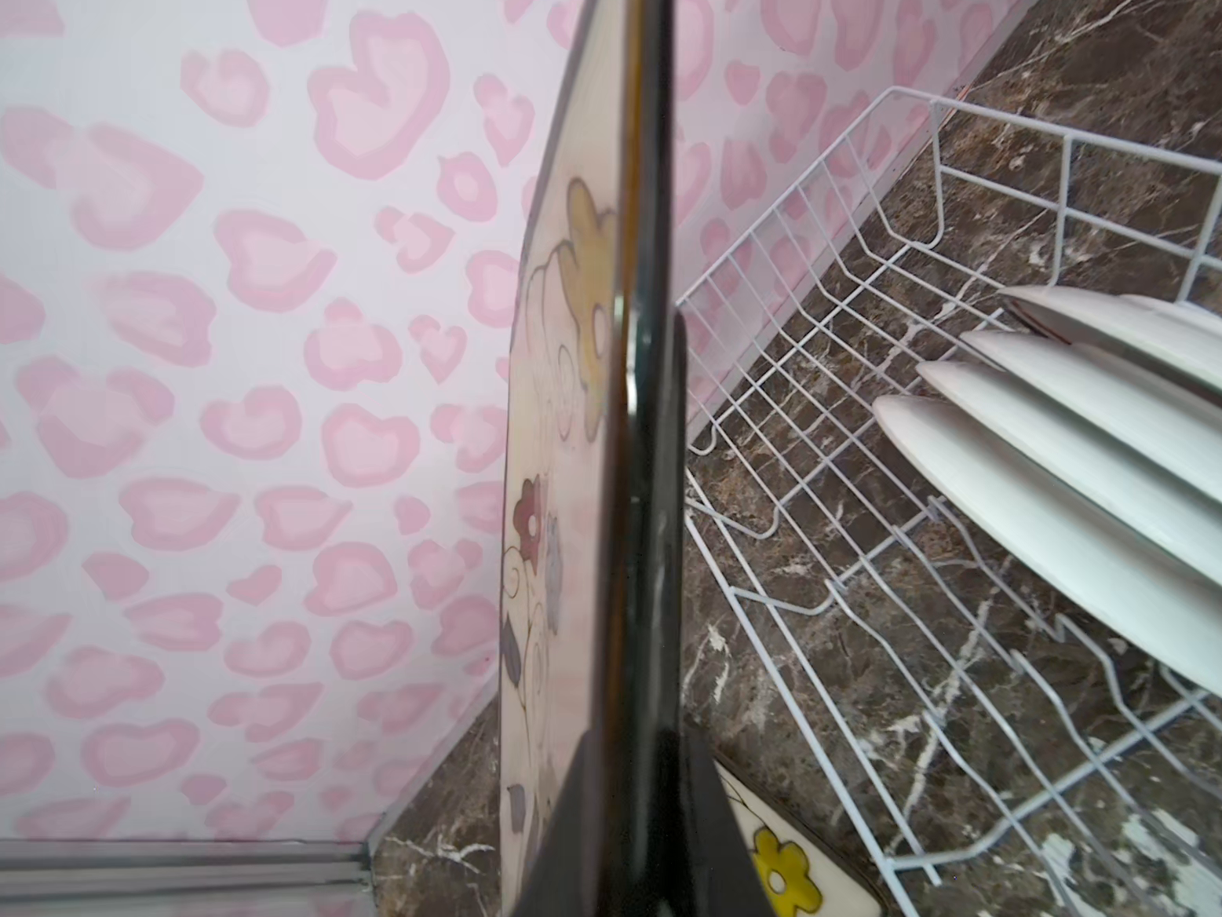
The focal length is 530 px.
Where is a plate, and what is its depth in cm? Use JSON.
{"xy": [1194, 529], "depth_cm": 16.8}
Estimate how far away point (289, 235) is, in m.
0.348
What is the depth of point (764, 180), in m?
0.511
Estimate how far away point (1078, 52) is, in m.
0.482
